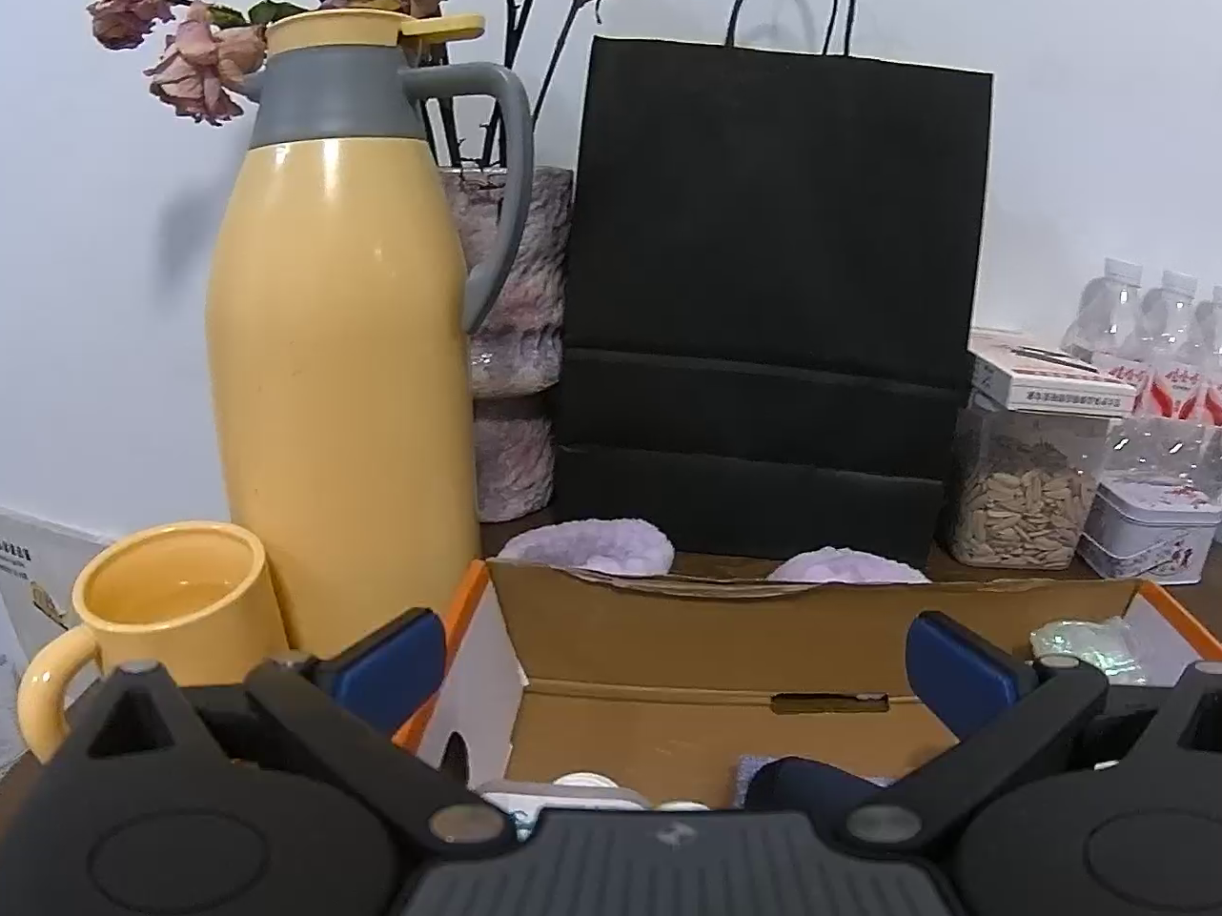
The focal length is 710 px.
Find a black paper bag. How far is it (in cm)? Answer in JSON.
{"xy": [773, 295], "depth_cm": 42.1}
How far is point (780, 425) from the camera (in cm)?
44.4
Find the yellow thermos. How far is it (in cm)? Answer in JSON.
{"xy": [344, 372], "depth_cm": 28.2}
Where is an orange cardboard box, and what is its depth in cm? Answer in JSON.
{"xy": [773, 620], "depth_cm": 30.5}
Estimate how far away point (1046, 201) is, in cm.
48.7
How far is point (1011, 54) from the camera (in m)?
0.448
